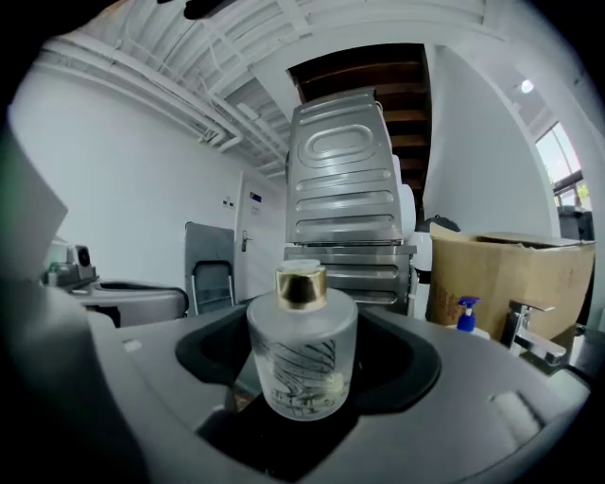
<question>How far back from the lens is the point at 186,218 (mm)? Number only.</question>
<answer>1358</answer>
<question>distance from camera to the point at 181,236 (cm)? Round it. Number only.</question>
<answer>131</answer>
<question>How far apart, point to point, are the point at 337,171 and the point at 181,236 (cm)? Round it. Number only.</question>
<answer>171</answer>
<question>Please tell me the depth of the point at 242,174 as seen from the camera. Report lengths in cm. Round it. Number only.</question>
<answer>209</answer>
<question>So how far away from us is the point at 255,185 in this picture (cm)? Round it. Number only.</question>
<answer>238</answer>
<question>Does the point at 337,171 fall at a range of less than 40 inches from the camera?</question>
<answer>yes</answer>
